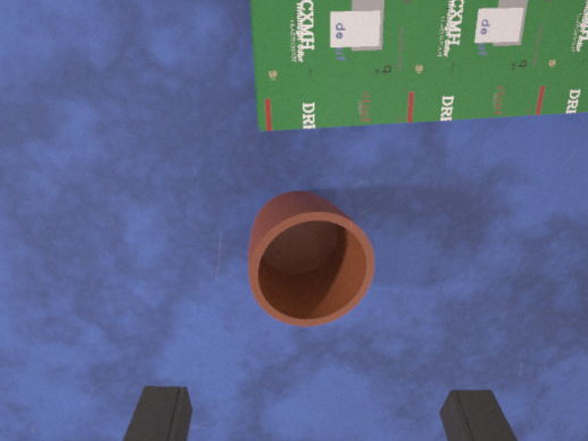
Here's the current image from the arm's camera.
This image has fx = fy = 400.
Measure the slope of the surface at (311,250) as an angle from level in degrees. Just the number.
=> 0
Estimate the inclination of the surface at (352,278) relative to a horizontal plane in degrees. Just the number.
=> 87
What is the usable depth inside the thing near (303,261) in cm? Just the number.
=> 3
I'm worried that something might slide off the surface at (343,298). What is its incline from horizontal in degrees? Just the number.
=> 88
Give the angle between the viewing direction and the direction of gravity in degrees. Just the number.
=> 23
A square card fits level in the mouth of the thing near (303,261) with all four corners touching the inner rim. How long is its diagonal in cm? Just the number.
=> 4
